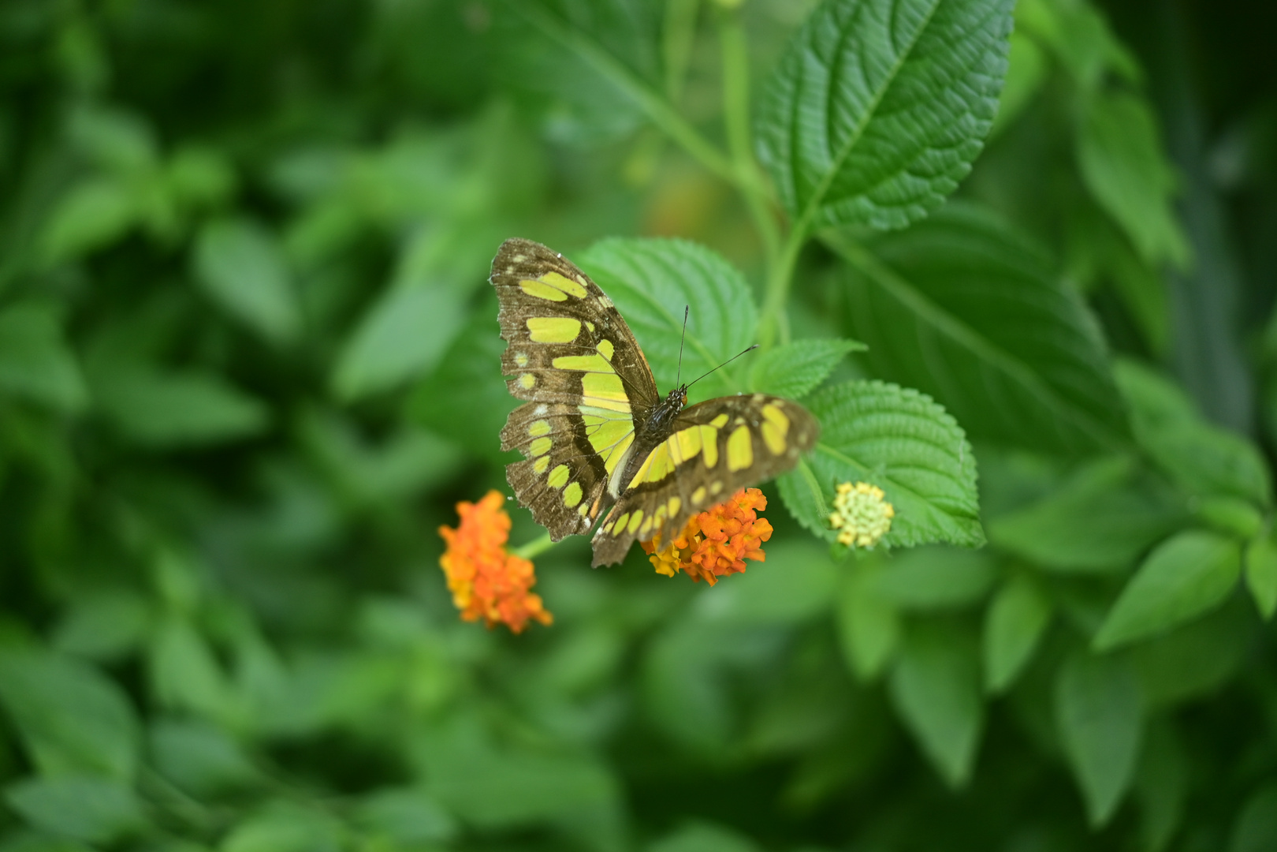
Question: Find the distance between the green leaf at [984, 332] and the camera.
Answer: Approx. 10.1 in

Question: How much distance separates the camera from the spot at pixel [1272, 141]?
Answer: Approx. 13.1 in

Question: I need to know which of the spot at pixel [1185, 350] and the spot at pixel [876, 300] is farther from the camera.
Answer: The spot at pixel [1185, 350]

Question: Compute the depth of the spot at pixel [1012, 490] in camera coordinates.
Answer: Approx. 11.4 in

Question: how far between the green leaf at [984, 332] and the spot at pixel [1272, 141]
Answer: Approx. 5.6 in

Question: Please determine how far apart the spot at pixel [876, 300] and the spot at pixel [1012, 490] are.
Answer: Approx. 2.5 in

